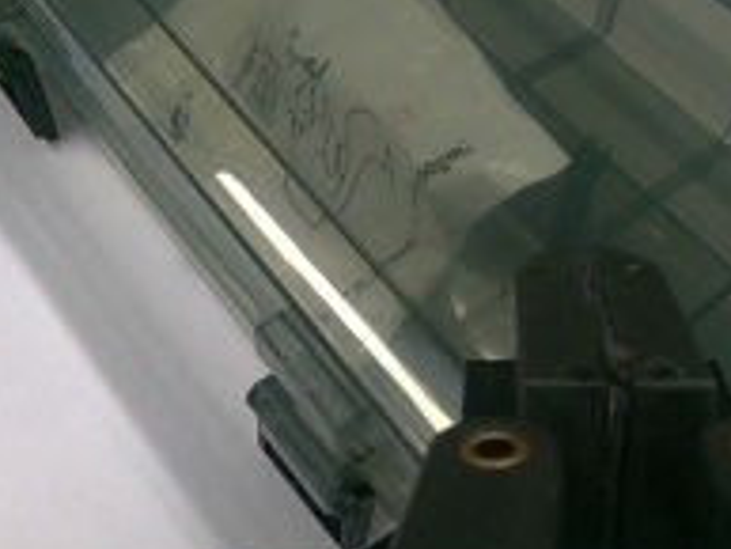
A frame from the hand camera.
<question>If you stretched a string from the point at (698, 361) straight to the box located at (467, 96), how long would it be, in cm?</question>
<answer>Around 8.1 centimeters, point to point.</answer>
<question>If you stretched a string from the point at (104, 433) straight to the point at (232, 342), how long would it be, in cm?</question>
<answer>Around 2.9 centimeters, point to point.</answer>
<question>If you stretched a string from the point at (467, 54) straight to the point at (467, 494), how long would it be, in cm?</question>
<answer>Around 10.5 centimeters, point to point.</answer>
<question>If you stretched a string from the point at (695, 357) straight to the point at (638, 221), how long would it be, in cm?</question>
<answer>Around 11.5 centimeters, point to point.</answer>
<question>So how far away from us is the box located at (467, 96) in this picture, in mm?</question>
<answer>It's roughly 146 millimeters from the lens.</answer>
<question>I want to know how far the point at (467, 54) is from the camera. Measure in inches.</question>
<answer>The depth is 6.0 inches.</answer>
